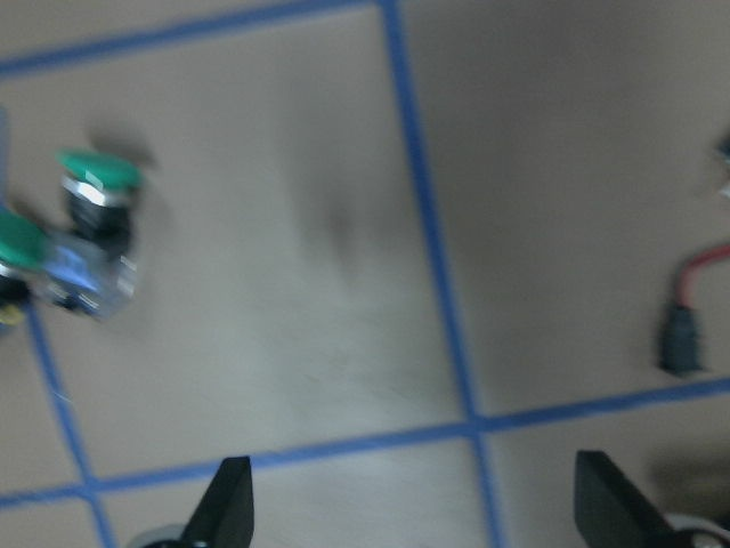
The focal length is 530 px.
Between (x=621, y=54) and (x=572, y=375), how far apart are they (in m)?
0.179

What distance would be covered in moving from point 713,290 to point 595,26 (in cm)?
16.0

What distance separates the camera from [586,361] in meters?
0.309

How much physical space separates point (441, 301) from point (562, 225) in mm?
80

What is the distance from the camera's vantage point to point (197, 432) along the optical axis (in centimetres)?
33.0

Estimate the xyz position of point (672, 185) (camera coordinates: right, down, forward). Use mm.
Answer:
(167, -50, 289)

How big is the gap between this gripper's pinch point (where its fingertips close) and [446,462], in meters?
0.178

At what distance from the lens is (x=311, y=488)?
33.3cm

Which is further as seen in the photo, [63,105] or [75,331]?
[75,331]

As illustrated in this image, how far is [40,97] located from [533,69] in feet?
0.899

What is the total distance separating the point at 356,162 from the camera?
295 mm

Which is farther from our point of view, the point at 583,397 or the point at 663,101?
the point at 583,397

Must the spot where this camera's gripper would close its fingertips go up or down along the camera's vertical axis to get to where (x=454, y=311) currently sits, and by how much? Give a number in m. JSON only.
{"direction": "up", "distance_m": 0.037}

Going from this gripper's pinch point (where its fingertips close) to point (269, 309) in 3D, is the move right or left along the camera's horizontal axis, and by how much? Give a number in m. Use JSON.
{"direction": "left", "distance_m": 0.071}

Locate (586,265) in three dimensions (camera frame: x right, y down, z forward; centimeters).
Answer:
(12.4, -0.6, 29.9)

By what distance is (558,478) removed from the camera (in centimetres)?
32.5

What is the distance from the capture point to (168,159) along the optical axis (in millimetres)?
300

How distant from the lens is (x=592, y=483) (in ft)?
0.436

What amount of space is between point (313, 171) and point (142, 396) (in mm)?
175

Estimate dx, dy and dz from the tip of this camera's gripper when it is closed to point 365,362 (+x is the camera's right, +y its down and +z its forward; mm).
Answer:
(-14, -6, 156)

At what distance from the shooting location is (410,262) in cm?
30.4

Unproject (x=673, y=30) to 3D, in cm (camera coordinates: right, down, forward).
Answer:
(16.0, -12.9, 27.6)

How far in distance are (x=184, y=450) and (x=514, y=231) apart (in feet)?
0.795

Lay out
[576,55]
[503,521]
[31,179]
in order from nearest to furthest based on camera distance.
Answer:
[576,55], [31,179], [503,521]

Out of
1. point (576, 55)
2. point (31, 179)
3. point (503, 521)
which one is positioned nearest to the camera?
point (576, 55)

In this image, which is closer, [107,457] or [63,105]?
[63,105]

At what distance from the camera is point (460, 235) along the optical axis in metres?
0.300
